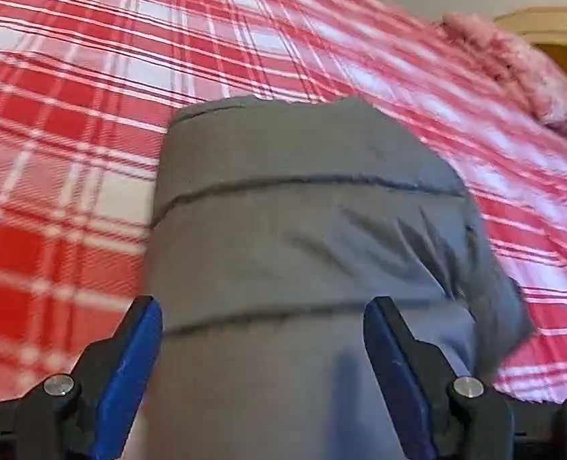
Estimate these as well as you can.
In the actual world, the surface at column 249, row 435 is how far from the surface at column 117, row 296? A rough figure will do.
The distance of the surface at column 249, row 435 from the surface at column 117, row 296 is about 120 millimeters.
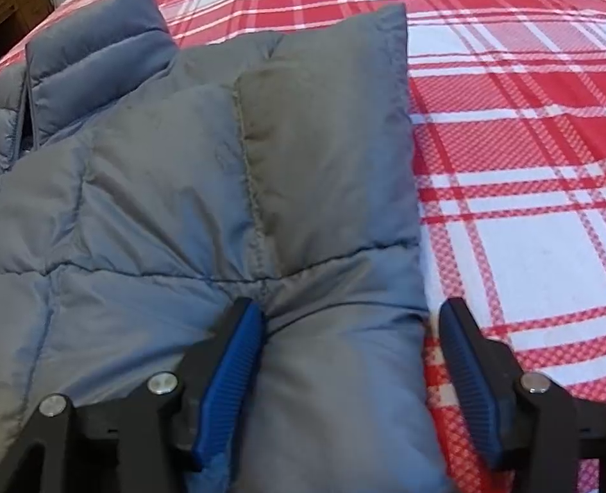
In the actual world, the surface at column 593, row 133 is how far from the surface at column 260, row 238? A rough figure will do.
The distance of the surface at column 593, row 133 from the surface at column 260, row 238 is about 154 millimeters.
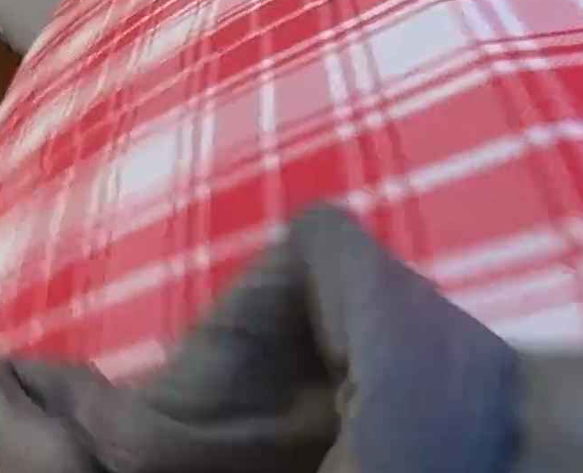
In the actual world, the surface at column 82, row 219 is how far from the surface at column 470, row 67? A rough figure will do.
The distance of the surface at column 82, row 219 from the surface at column 470, row 67 is about 202 millimeters.
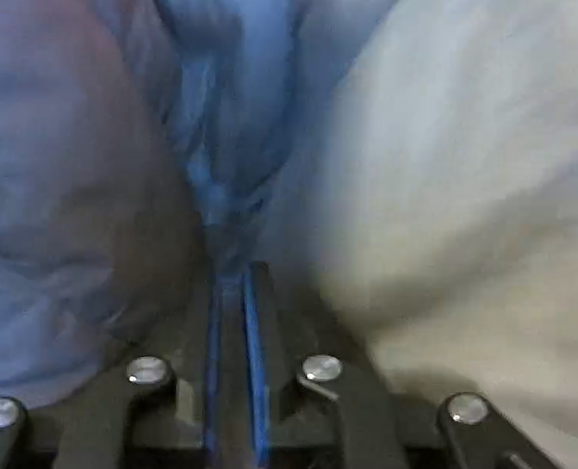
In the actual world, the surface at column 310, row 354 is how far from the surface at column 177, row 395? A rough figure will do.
The distance of the surface at column 310, row 354 from the surface at column 177, row 395 is about 26 millimeters.
